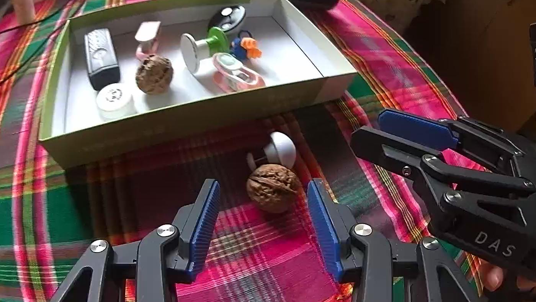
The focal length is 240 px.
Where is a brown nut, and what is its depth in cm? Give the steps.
Position in the image: (273, 186)
Edges: (248, 178), (296, 196)
Apparent size = √((296 − 248)² + (196 − 178)²) = 51 px
True size ≈ 2.9 cm
Depth = focal length × true size ÷ apparent size = 240 × 2.9 ÷ 51 = 13.6 cm
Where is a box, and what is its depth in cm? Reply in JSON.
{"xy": [302, 68], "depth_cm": 22.8}
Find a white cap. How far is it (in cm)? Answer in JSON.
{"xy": [115, 99], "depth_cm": 13.5}
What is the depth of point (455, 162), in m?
0.21
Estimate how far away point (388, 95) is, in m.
0.24
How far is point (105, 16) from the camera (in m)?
0.18
